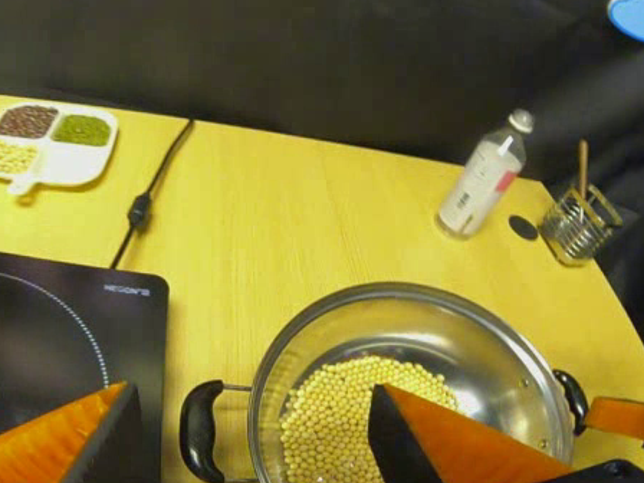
> Estimate how far from the lens the point at [413, 32] is. Use meters.
About 0.509 metres
> Would you say the point at [444, 88] or the point at [71, 268] is farther from the camera?
The point at [444, 88]
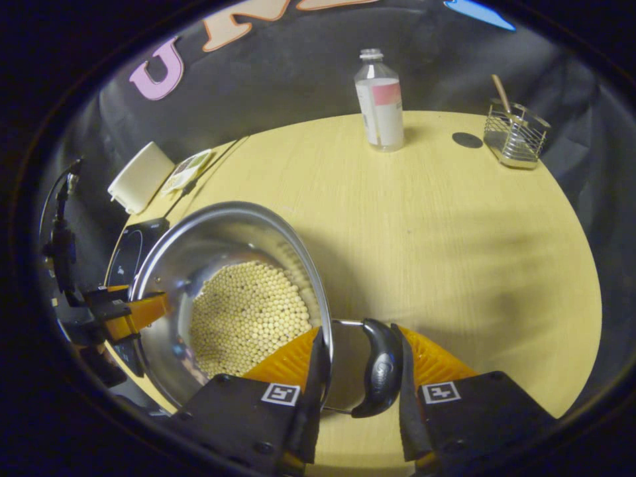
> Estimate how far from the lens the point at [392, 120] is. Use meters.
About 0.248 metres
> Would you say the point at [416, 308] or the point at [423, 127] is farther from the camera?
The point at [423, 127]
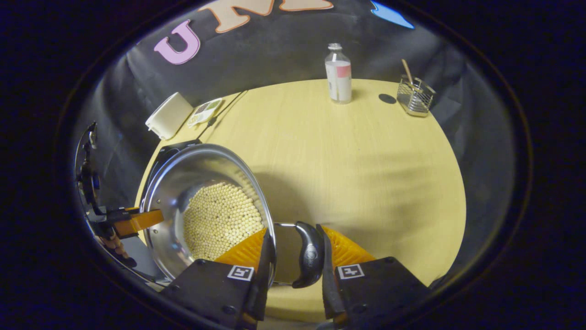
> Estimate how far from the lens the point at [406, 158] is. Use meters.
About 0.242 metres
> Would you say the point at [393, 165] or the point at [252, 154] is farther from the camera?
The point at [252, 154]
